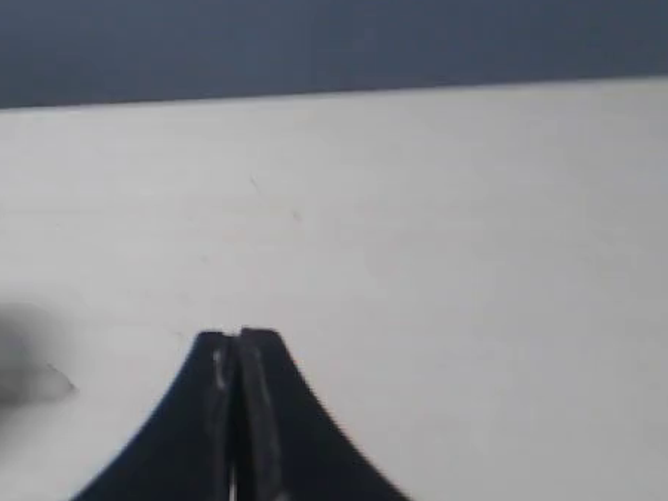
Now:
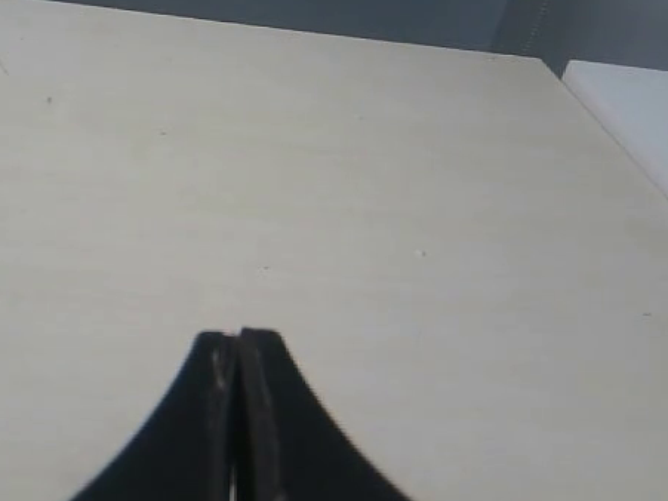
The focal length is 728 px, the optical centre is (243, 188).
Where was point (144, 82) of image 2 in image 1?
[378, 182]
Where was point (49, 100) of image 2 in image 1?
[297, 215]
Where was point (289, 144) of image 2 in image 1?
[528, 237]
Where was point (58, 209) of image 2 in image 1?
[316, 334]
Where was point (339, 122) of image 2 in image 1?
[581, 203]
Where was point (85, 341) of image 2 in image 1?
hidden
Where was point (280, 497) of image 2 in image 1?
on the gripper
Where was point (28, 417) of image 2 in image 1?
out of view
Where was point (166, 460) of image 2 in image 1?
on the gripper
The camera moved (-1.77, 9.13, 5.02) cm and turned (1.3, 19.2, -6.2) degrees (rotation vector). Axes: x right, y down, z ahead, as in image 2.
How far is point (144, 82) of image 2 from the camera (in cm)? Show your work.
Same point in image 1: (378, 182)
Lens distortion: small
With the camera's turn undone = (378, 182) rotated by (-1.3, -19.2, 6.2) degrees = (131, 200)
Disparity in y = 200 - 82 = 118 px
Pixels from centre = 200 - 188 = 12 px
Depth = (focal length * move down - pixels from centre * move ahead) / disparity = (728 * 9.13 - 12 * 5.02) / 118 = (6646.64 - 60.24) / 118 = 6586.4 / 118 = 55.8 cm
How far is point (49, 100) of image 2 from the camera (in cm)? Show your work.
Same point in image 1: (297, 215)
Lens distortion: small
With the camera's turn undone = (297, 215) rotated by (-1.3, -19.2, 6.2) degrees = (45, 225)
Disparity in y = 225 - 100 = 125 px
Pixels from centre = 225 - 188 = 37 px
Depth = (focal length * move down - pixels from centre * move ahead) / disparity = (728 * 9.13 - 37 * 5.02) / 125 = (6646.64 - 185.74) / 125 = 6460.9 / 125 = 51.7 cm
